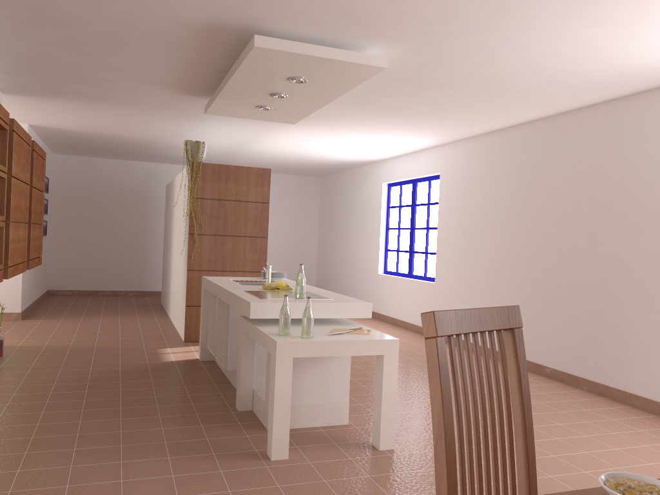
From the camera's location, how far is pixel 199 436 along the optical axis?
3.41 m

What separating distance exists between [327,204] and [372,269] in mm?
2533

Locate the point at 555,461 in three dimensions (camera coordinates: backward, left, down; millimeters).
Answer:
(-3266, -1287, 1221)

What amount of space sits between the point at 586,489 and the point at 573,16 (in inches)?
111

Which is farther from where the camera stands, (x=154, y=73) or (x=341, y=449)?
(x=154, y=73)

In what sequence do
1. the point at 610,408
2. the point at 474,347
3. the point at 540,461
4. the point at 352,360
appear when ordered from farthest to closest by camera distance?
the point at 352,360, the point at 610,408, the point at 540,461, the point at 474,347

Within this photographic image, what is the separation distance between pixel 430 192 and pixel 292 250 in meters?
4.44

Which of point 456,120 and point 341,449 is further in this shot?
point 456,120

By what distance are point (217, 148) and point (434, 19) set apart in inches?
226

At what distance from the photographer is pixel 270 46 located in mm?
3503

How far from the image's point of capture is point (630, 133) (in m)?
4.66

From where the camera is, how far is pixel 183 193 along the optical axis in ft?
23.0

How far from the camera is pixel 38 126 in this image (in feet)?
24.2

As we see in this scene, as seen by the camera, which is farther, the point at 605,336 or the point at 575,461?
the point at 605,336

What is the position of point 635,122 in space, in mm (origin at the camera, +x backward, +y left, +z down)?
(-4605, -2464, -1010)

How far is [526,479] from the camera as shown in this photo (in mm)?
1367

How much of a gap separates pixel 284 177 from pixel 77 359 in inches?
272

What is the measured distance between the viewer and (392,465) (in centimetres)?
309

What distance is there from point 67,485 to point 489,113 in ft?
15.3

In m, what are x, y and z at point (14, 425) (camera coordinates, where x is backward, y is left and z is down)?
(-3.45, 1.90, 1.07)

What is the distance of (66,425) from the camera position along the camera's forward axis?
3.49m

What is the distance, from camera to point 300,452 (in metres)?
3.21

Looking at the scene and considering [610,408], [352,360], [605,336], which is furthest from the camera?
[352,360]
